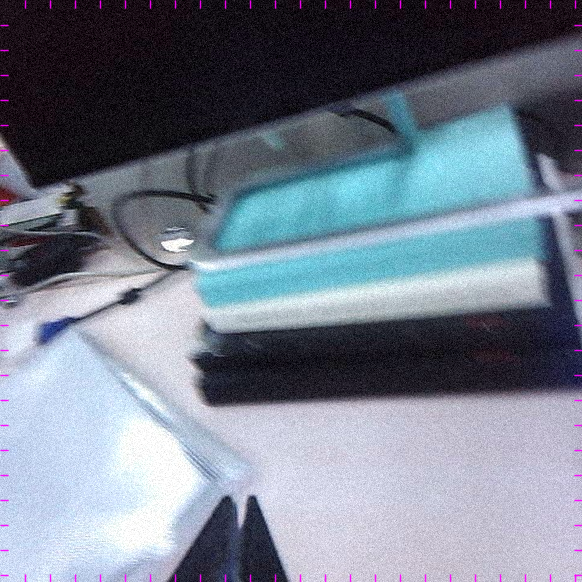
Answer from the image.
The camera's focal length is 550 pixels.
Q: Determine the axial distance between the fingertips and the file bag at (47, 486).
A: 23.3 centimetres.
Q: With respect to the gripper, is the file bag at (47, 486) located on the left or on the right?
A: Left.
